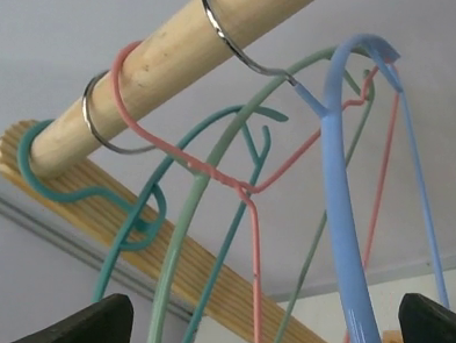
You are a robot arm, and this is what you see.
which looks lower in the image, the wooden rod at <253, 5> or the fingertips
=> the fingertips
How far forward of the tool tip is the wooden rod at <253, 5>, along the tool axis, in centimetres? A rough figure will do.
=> 10 centimetres
